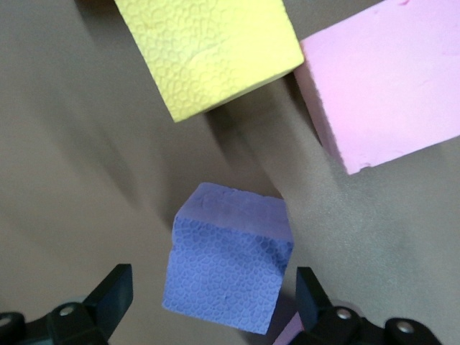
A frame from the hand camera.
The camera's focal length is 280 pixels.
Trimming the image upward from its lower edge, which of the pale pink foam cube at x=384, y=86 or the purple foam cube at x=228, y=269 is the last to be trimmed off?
the pale pink foam cube
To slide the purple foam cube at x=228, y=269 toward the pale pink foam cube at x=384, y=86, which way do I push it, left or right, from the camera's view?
right
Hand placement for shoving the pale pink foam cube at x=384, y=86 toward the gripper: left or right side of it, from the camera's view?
right
